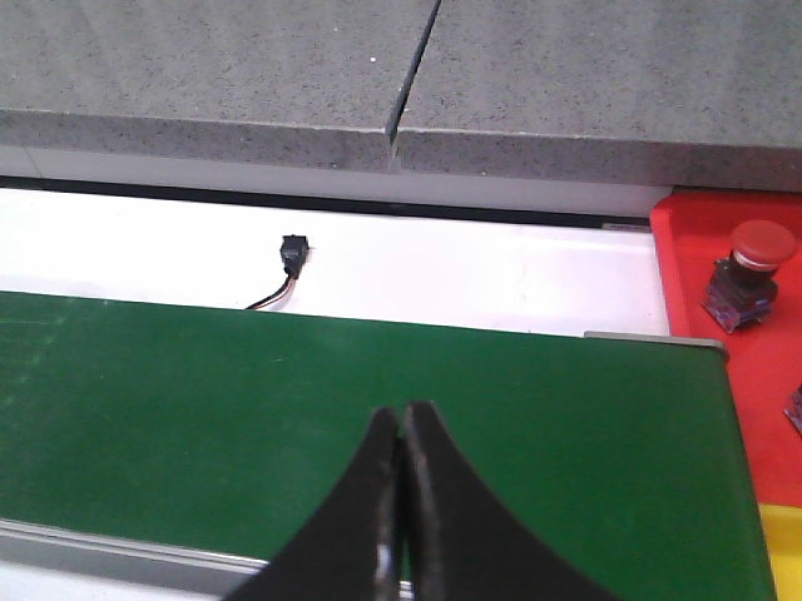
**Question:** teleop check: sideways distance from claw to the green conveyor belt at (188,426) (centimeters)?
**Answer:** 11.8 centimeters left to line up with the green conveyor belt at (188,426).

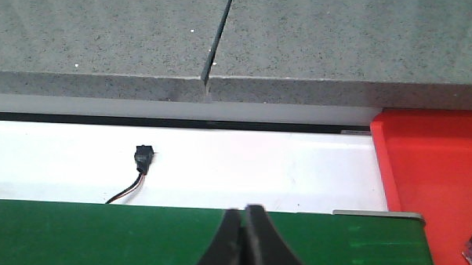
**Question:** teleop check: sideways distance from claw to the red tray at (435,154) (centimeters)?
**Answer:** 23.6 centimeters right to line up with the red tray at (435,154).

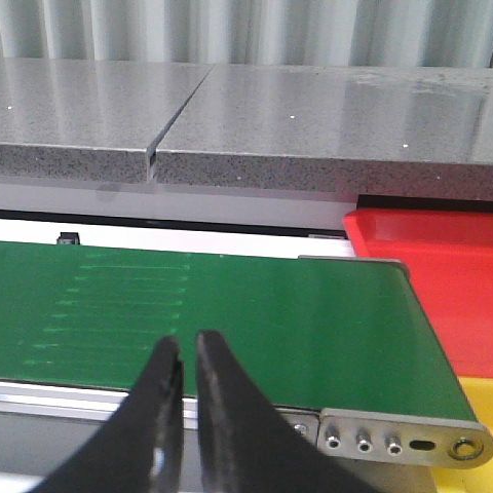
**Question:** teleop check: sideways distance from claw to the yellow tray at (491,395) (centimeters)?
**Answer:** 18.9 centimeters right to line up with the yellow tray at (491,395).

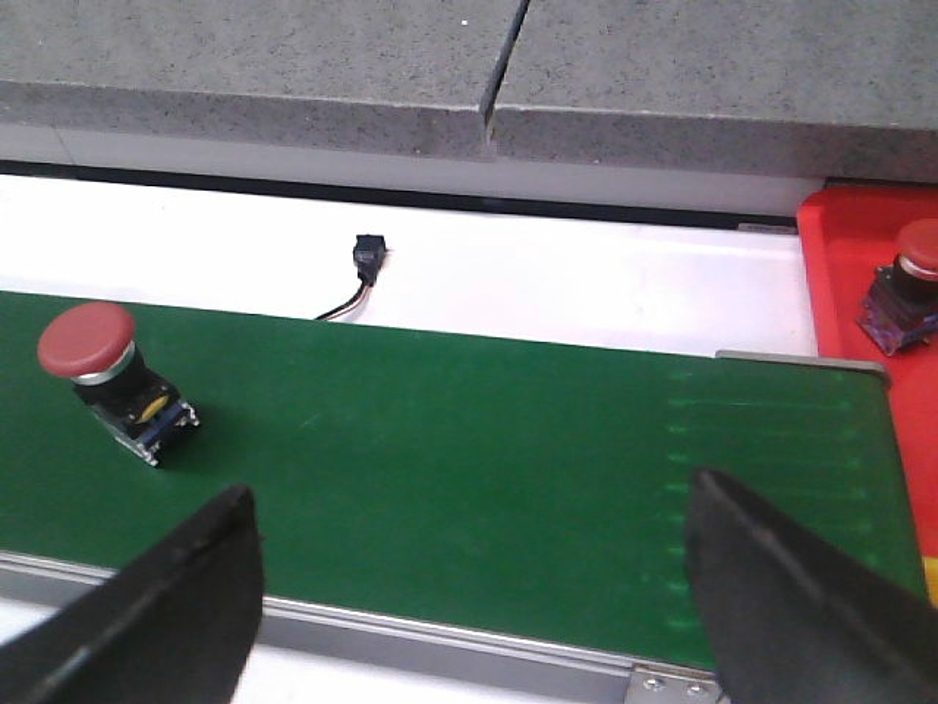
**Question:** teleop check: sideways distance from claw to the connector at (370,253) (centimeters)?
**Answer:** 7.1 centimeters left to line up with the connector at (370,253).

